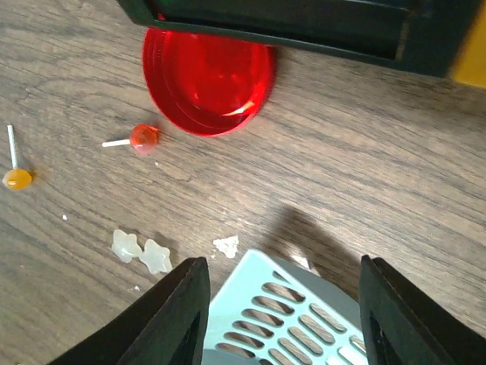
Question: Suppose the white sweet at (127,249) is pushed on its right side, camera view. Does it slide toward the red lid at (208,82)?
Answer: No.

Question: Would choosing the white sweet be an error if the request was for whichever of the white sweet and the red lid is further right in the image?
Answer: Yes.

